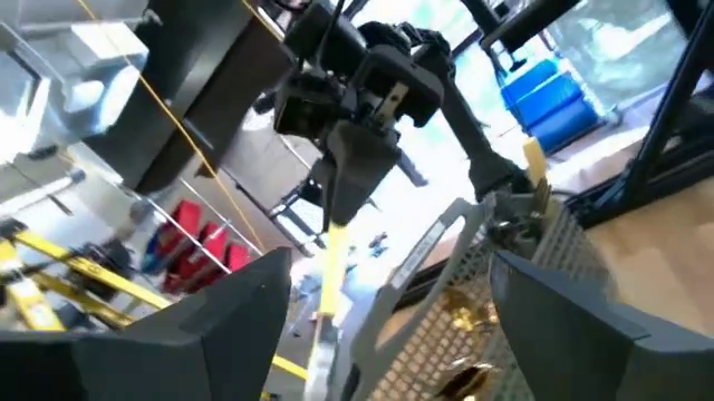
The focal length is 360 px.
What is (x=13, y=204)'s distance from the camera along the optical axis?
116.81 inches

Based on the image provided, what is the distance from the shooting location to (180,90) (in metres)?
3.404

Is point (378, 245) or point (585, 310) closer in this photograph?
point (585, 310)

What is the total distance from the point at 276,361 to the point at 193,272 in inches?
76.11

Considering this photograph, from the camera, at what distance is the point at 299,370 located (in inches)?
82.09

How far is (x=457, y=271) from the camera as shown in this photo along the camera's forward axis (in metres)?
0.430

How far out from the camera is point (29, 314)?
1.465m

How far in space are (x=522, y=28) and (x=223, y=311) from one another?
90.5 cm

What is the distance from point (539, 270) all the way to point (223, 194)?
3874 mm

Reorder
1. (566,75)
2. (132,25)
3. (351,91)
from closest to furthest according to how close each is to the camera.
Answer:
(351,91)
(566,75)
(132,25)

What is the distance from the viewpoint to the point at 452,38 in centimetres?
289.0

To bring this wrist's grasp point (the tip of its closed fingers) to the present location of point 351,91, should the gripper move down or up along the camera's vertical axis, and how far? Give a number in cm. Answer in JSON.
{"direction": "up", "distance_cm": 11.9}

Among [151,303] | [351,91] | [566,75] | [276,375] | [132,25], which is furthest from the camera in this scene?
[132,25]

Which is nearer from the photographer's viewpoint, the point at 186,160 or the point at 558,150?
the point at 558,150

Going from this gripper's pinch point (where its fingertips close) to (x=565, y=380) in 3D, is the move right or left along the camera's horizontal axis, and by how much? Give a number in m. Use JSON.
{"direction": "right", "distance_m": 0.032}

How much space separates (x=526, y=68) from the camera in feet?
7.896

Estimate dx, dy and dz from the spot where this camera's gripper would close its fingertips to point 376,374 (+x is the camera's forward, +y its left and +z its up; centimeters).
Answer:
(25.7, -0.6, -15.5)

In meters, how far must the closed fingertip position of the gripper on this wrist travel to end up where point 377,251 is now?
3.097

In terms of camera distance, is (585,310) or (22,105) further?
(22,105)

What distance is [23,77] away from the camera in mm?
2674

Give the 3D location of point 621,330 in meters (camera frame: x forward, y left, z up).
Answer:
(0.060, -0.044, -0.021)

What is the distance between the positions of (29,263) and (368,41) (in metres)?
1.915

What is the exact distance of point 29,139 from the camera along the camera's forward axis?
9.876 ft

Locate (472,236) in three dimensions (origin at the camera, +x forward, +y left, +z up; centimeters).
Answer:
(45.3, -14.1, -4.1)

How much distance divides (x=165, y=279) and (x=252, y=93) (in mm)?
2064

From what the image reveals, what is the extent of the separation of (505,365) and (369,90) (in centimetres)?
27.9

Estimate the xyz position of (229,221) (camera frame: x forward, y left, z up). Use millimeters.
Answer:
(3738, 1358, -177)
